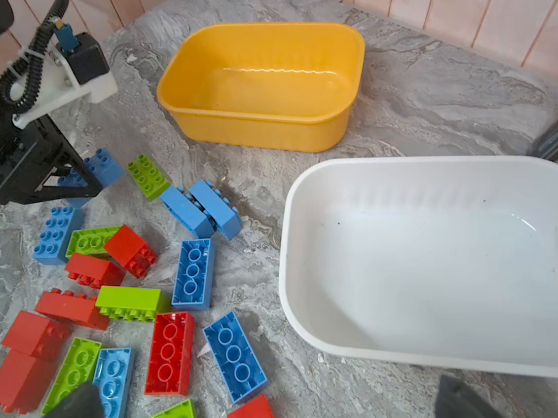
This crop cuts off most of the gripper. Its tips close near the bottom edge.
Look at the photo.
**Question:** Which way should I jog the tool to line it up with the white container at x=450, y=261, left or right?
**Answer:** right

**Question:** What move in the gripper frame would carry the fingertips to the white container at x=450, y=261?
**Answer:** Move 17.7 cm right, 9.7 cm down and 19.6 cm forward.

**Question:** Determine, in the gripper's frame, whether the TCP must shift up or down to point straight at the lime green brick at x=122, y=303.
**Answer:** It's down in the gripper's frame.

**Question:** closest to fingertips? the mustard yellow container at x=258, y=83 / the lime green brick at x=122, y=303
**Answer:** That would be the lime green brick.

